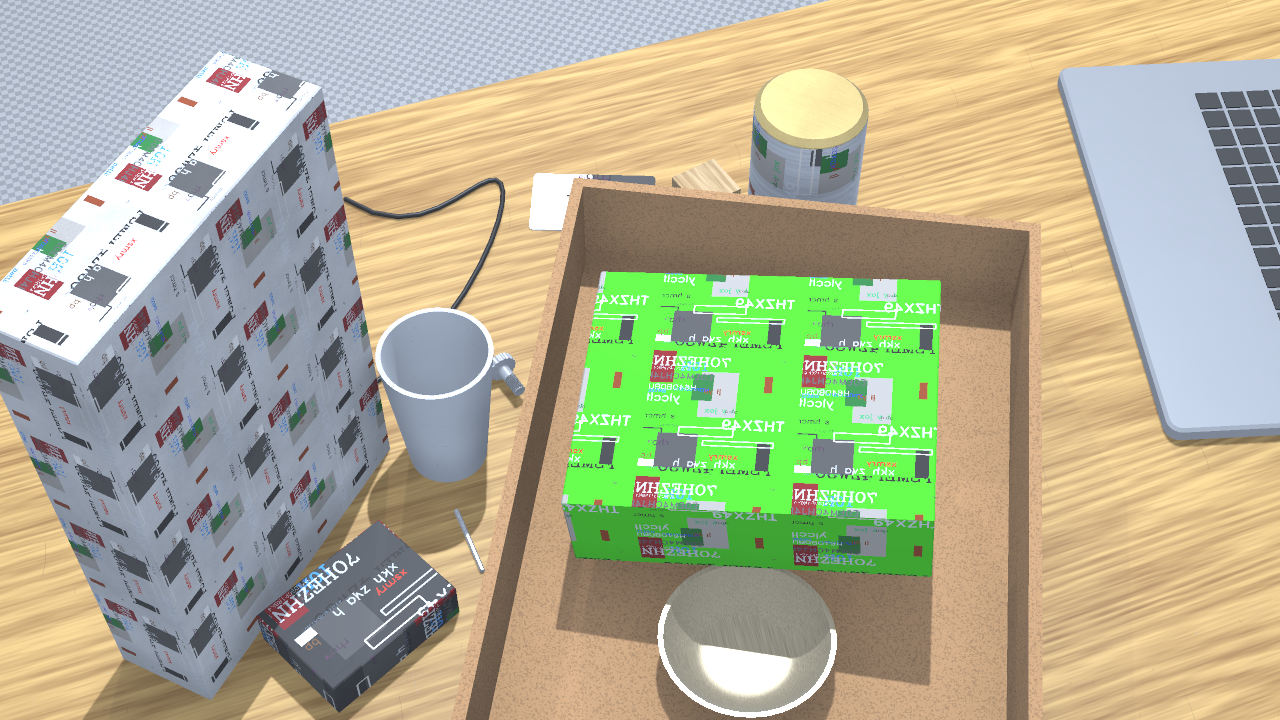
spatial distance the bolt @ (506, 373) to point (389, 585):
6.9 inches.
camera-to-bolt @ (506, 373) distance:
44.3 inches.
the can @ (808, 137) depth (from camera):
44.1 inches.
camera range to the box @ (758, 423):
39.4 inches.
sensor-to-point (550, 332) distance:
42.0 inches.
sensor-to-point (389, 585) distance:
39.8 inches.
